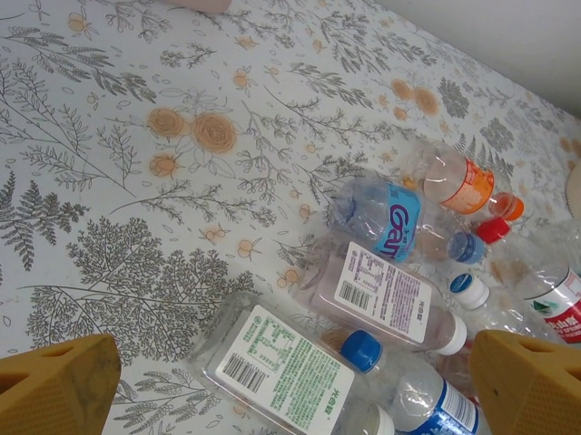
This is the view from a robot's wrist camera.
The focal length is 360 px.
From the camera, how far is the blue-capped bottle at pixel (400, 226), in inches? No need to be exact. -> 12in
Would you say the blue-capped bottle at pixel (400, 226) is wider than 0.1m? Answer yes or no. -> no
